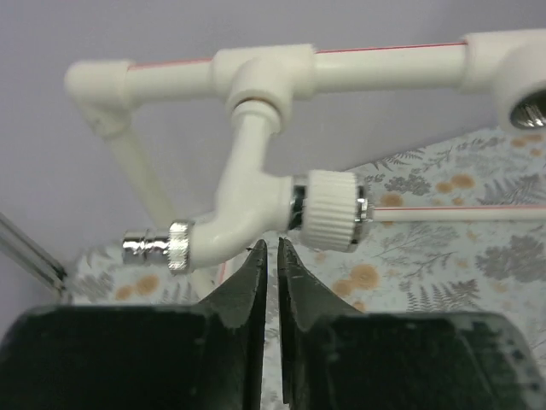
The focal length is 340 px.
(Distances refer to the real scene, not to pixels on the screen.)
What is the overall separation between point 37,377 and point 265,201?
0.385 ft

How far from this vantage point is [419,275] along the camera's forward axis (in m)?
0.517

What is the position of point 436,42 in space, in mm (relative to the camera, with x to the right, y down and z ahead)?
(270, -279, 565)

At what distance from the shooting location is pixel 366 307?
1.620 ft

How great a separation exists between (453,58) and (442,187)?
0.503m

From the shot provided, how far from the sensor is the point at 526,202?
0.584m

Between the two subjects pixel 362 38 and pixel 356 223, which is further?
pixel 362 38

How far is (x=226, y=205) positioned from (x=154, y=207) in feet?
0.643

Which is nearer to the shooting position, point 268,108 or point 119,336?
point 119,336

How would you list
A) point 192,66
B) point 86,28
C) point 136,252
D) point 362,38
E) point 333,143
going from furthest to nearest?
1. point 333,143
2. point 362,38
3. point 86,28
4. point 192,66
5. point 136,252

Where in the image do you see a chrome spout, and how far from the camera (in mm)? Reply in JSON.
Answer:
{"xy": [150, 248], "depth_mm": 134}

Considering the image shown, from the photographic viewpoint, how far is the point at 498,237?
0.544m

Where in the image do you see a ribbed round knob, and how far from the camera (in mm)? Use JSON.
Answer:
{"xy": [330, 209], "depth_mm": 143}

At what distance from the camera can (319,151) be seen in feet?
2.133

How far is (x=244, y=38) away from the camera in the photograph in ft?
1.526

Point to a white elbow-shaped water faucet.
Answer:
(247, 205)

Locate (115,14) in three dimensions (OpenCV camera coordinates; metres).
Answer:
(-0.196, -0.231, 0.399)

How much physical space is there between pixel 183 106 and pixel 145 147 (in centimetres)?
9.4

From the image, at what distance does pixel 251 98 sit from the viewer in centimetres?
18.4

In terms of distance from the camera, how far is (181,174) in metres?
0.588
